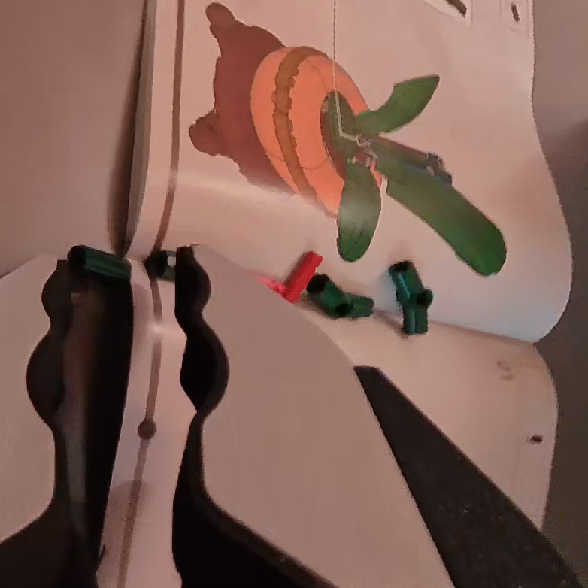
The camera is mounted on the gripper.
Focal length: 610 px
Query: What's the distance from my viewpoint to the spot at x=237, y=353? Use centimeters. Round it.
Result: about 10 centimetres
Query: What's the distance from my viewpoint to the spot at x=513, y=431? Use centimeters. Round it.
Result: about 24 centimetres
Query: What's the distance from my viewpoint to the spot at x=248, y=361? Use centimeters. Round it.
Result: about 10 centimetres
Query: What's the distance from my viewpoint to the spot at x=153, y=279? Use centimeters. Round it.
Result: about 15 centimetres
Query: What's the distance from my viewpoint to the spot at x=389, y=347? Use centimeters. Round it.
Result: about 21 centimetres
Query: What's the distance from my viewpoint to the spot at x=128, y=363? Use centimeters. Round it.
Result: about 15 centimetres
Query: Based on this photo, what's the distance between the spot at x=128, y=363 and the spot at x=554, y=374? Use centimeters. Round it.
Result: about 19 centimetres
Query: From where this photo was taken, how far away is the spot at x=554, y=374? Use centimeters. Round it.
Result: about 28 centimetres
